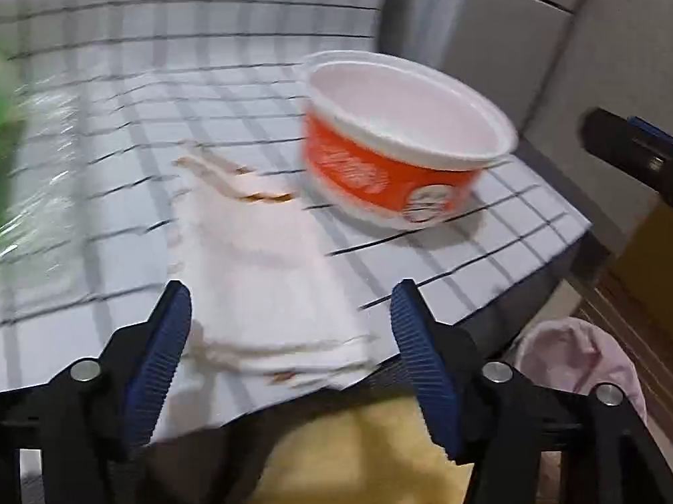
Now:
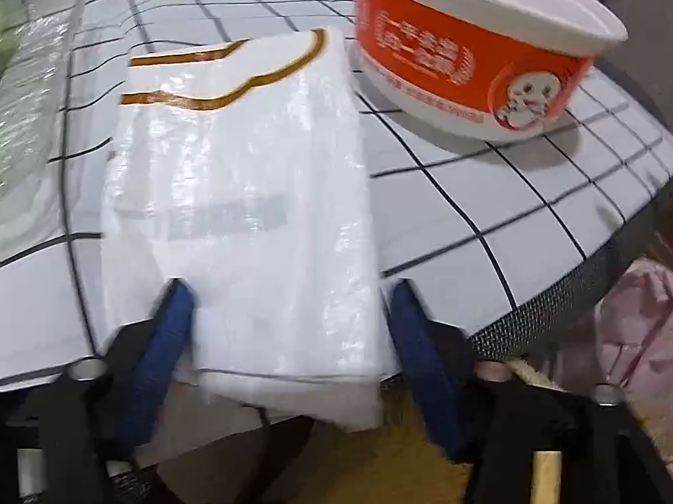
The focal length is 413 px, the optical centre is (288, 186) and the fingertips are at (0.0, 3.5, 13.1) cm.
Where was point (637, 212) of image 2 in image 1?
[526, 276]
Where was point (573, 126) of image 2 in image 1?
[478, 210]
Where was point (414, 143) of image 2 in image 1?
[345, 231]
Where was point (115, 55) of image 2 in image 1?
[117, 149]
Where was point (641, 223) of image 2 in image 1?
[532, 285]
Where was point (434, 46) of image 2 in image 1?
[357, 167]
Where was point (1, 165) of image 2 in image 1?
[36, 235]
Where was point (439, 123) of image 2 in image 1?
[364, 216]
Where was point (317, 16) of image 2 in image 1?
[272, 117]
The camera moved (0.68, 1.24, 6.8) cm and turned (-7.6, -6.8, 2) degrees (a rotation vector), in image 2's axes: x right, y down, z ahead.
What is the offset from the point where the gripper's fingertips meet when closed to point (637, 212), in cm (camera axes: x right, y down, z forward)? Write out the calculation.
Match in image 1: (526, 276)
Lens distortion: too large to triangulate
Depth ≈ 16.6 cm
Right of the camera ≈ 19.2 cm
Down from the camera ≈ 1.4 cm
From the fingertips = (right, down, depth) - fingertips = (19.2, 1.4, 16.6) - (0.0, 3.5, 13.1) = (19.2, -2.1, 3.5) cm
Between the fingers? no
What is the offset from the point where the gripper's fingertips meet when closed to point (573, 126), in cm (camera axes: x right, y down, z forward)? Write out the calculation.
Match in image 1: (478, 210)
Lens distortion: too large to triangulate
Depth ≈ 20.8 cm
Right of the camera ≈ 17.6 cm
Down from the camera ≈ -3.7 cm
From the fingertips = (right, down, depth) - fingertips = (17.6, -3.7, 20.8) - (0.0, 3.5, 13.1) = (17.6, -7.2, 7.7) cm
Between the fingers? no
